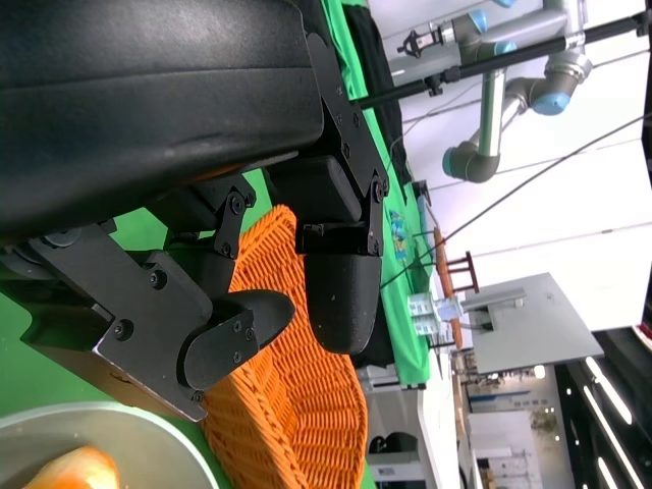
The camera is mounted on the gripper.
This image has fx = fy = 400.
In this photo, of point (394, 380) and point (468, 95), the one closer to the camera is point (394, 380).
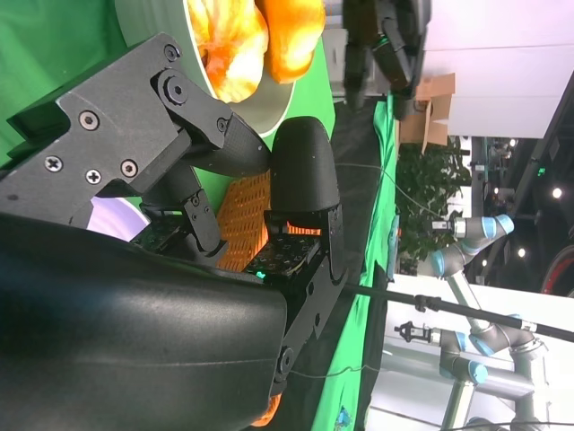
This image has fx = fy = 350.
In this photo, of point (525, 335) and point (524, 238), the one closer to the camera is point (525, 335).
